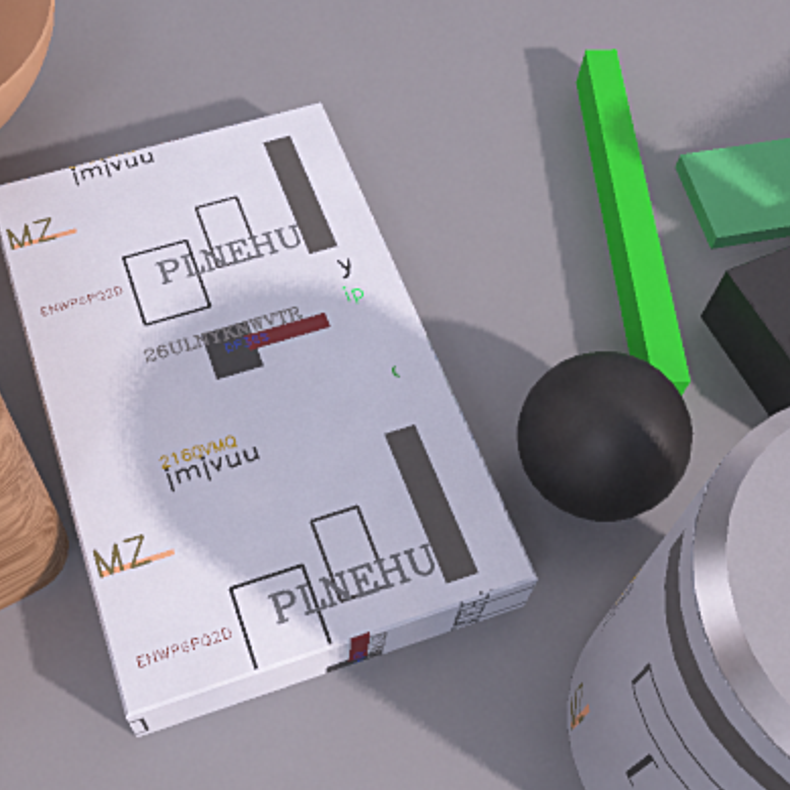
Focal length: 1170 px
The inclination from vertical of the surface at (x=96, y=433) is 90°.
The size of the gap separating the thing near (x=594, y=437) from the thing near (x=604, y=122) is 6 mm.
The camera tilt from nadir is 28°.
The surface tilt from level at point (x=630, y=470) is 49°.
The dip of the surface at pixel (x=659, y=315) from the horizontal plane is 0°.
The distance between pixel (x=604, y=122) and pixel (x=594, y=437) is 122 mm.
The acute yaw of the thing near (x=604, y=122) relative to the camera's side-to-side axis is 86°.
